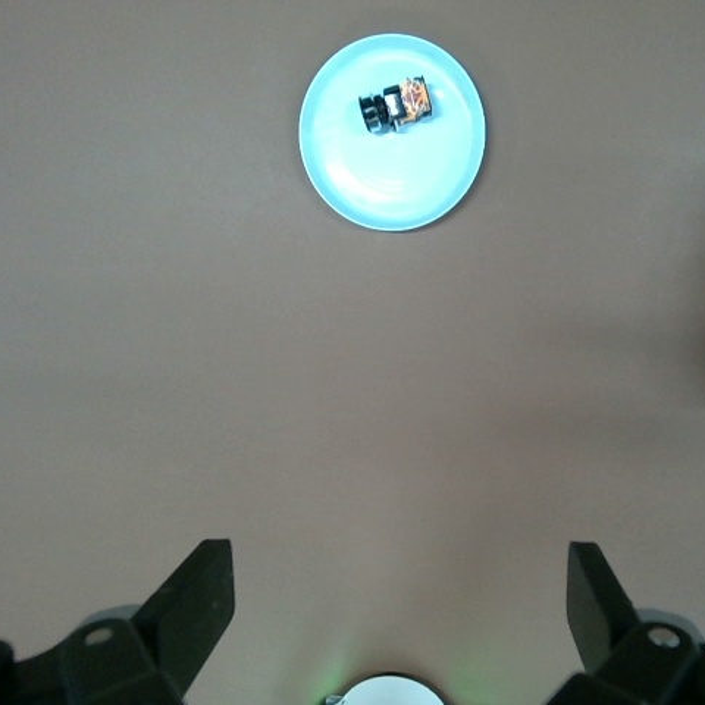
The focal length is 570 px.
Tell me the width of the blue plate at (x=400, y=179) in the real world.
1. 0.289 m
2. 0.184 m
2
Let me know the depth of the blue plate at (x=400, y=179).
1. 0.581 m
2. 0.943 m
1
